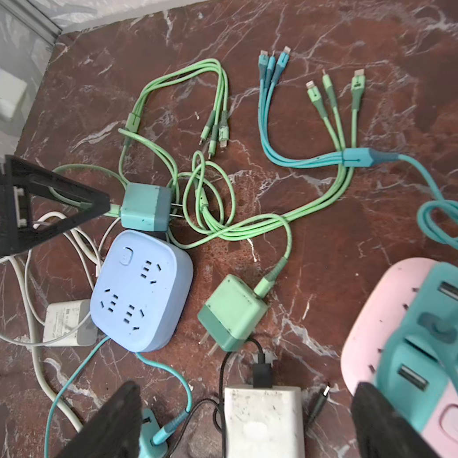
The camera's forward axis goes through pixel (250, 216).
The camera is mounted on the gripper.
Prompt: Compute the offset of the blue socket from the fingertips (where they meet when closed) in the camera frame, x right, y down, z forward, in centimeters.
Response: [-9.5, 1.1, 18.9]

Prompt: Where does the teal plug lie, in centimeters, relative to the point between the gripper's closed fingertips? Use camera axes x right, y down, z forward.
Response: [-9.4, -6.6, 20.1]

Prompt: Estimate the offset from the camera to the white adapter in centimeters, expressed along x right, y down, z forward.
Response: [1.4, 13.3, 20.4]

